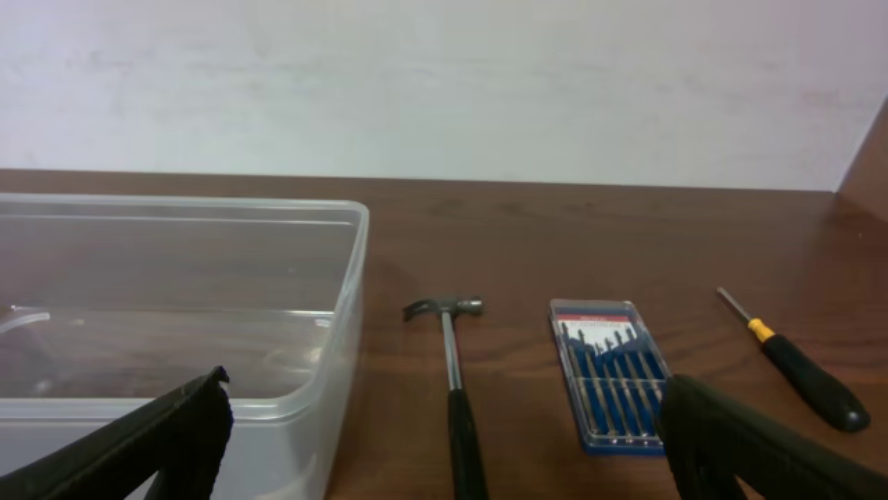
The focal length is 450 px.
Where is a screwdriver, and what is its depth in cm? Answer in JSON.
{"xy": [830, 397], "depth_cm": 29.4}
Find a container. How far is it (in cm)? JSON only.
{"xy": [161, 286], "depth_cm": 35.8}
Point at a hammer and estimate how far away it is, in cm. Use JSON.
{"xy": [464, 421], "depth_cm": 28.2}
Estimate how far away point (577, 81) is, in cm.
54.5
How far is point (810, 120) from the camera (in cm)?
57.5
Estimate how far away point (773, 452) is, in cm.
6.4
